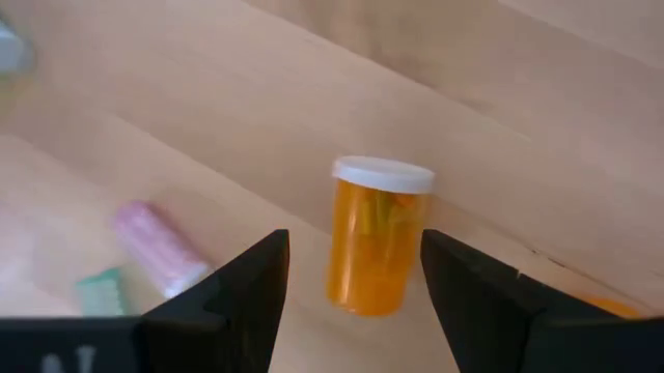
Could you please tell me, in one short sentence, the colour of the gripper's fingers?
The gripper's fingers are black.
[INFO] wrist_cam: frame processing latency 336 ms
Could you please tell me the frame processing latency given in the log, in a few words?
336 ms
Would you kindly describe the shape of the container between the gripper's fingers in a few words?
A upright cylinder
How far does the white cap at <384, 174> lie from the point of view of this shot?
Roughly 5.5 in
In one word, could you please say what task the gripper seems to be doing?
Grasping
